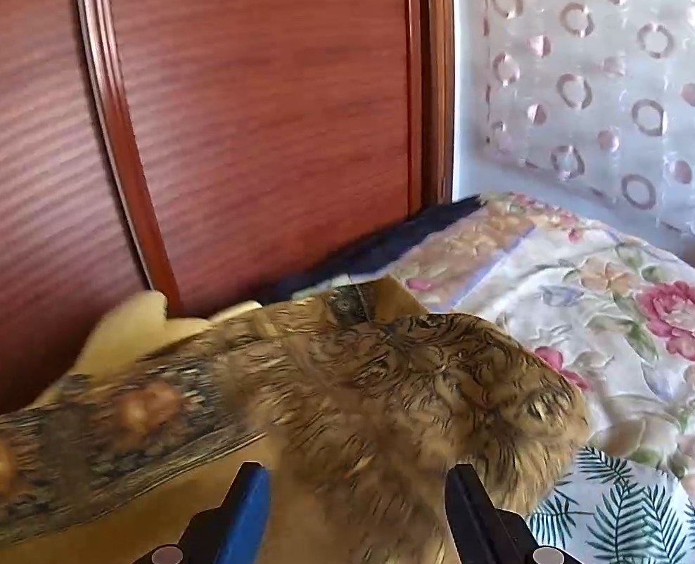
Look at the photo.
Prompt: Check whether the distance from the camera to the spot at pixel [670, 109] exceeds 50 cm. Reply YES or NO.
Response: YES

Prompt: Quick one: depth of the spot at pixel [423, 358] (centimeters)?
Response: Around 17.2 cm

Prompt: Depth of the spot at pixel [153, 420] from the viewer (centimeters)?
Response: Around 16.2 cm

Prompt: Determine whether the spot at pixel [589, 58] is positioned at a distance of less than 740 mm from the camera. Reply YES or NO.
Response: NO

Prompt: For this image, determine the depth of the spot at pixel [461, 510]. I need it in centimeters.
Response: Around 9.0 cm

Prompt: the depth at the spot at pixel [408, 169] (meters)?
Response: Around 1.019 m

